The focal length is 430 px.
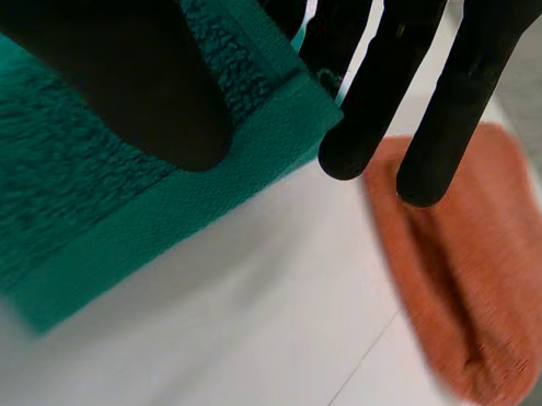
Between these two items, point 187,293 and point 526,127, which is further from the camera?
point 526,127

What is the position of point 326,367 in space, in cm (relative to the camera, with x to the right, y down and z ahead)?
(3.2, 9.4, 24.8)

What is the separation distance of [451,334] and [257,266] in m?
0.161

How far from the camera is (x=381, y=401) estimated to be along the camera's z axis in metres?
0.269

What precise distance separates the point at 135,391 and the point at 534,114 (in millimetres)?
598

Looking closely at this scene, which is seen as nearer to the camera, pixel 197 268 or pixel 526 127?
pixel 197 268

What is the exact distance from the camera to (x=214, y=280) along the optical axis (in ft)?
0.709

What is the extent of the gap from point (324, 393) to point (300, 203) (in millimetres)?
111

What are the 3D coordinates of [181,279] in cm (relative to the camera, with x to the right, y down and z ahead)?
(-4.2, 3.6, 20.6)

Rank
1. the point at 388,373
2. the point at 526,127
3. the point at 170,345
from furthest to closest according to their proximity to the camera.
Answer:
the point at 526,127
the point at 388,373
the point at 170,345

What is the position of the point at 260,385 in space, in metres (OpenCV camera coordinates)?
(-0.005, 0.092, 0.220)

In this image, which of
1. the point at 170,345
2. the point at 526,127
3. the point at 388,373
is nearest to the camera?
the point at 170,345

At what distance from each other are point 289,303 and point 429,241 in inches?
4.75

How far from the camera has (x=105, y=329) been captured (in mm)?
180

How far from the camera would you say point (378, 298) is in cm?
28.3

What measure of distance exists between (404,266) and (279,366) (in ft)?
0.387

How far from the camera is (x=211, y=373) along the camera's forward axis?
206mm

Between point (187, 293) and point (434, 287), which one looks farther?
point (434, 287)

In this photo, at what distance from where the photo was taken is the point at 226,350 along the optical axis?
212mm

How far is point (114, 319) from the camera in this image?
183 millimetres

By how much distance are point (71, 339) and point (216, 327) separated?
65 mm

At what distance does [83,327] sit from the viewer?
0.175 meters

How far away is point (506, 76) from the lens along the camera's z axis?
22.38 inches
